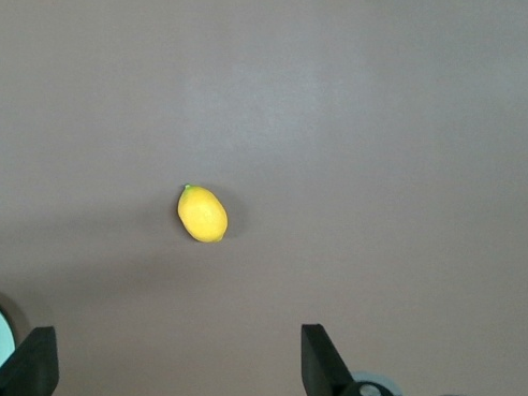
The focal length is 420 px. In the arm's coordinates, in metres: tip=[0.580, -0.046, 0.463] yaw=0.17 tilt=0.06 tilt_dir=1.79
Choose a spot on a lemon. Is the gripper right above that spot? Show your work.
Lemon: pixel (201, 210)
Where the gripper would land: (198, 207)
Offset right in the picture ≈ 0.004 m
Offset up in the picture ≈ -0.005 m
Picture right, in the arm's axes = (cos(yaw), sin(yaw)) = (cos(0.17), sin(0.17)) = (0.986, 0.169)
Picture up, in the arm's axes = (-sin(yaw), cos(yaw)) = (-0.169, 0.986)
Move = offset right × picture right + offset up × picture up = 0.004 × (0.986, 0.169) + (-0.005) × (-0.169, 0.986) = (0.005, -0.004) m
New position = tip + move = (0.580, -0.046) + (0.005, -0.004) = (0.585, -0.050) m
Distance to move = √(0.005² + (-0.004)²) = 0.006 m
Lined up (within 0.02 m)? 0.006 < 0.02, so yes
